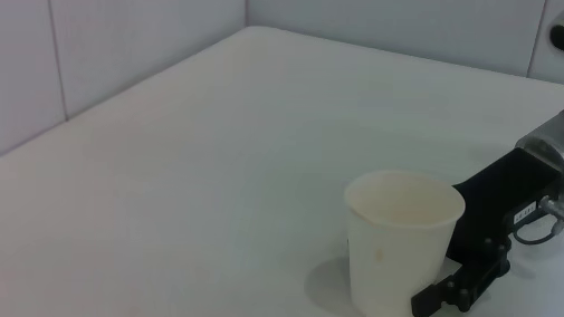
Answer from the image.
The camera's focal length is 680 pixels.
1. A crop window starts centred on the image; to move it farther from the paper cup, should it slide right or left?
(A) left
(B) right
A
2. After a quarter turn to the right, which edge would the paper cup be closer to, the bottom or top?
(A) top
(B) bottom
B
